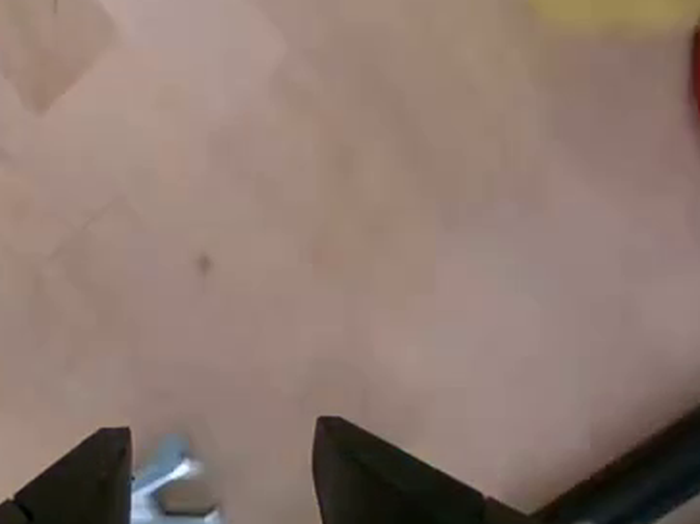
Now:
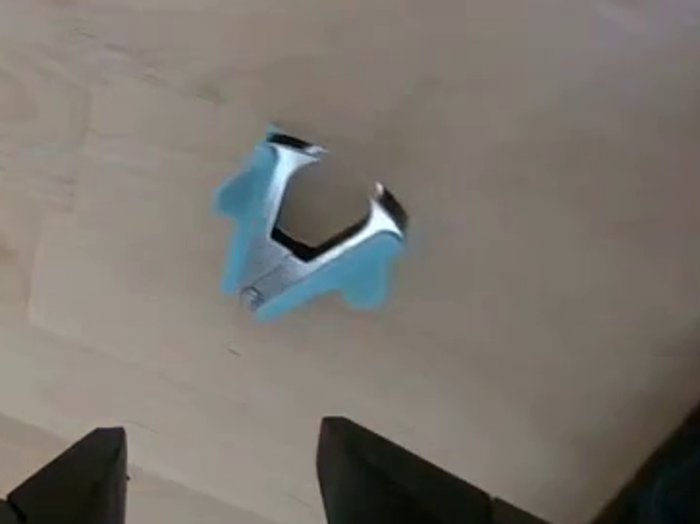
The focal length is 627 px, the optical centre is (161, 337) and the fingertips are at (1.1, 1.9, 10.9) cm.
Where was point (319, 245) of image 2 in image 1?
[175, 512]
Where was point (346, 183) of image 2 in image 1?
[201, 488]
